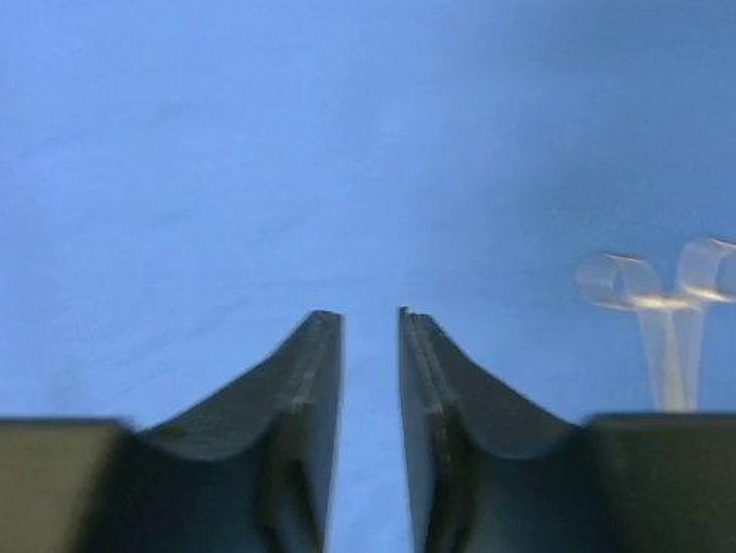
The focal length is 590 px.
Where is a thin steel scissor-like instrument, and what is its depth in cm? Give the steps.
Pixel: (669, 314)
Endpoints: (579, 266), (702, 327)
Apparent size = sqrt((702 - 579)^2 + (327 - 266)^2) = 137 px
Actual size ≈ 6.8 cm
Distance from the camera = focal length * actual size / apparent size = 590 * 6.8 / 137 = 29.3 cm
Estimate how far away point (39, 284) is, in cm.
33.2
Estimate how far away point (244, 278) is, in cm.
31.3
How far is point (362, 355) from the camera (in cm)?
31.7
